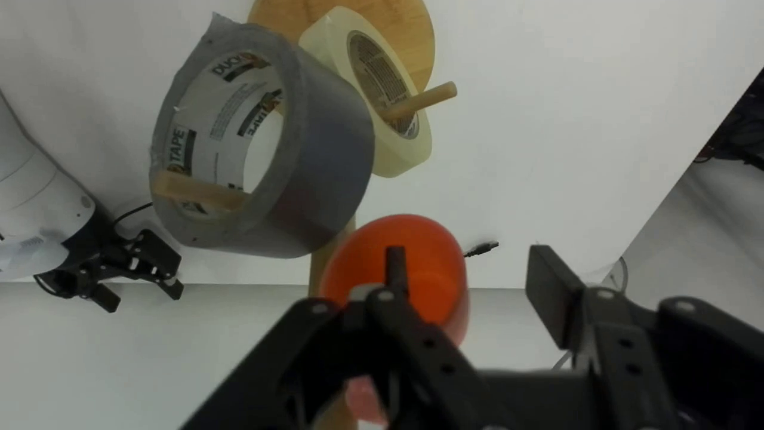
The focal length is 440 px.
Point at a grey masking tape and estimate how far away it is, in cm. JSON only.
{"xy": [248, 73], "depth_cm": 20.8}
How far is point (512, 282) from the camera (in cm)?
64.8
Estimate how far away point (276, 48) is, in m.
0.179
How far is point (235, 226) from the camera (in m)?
0.177
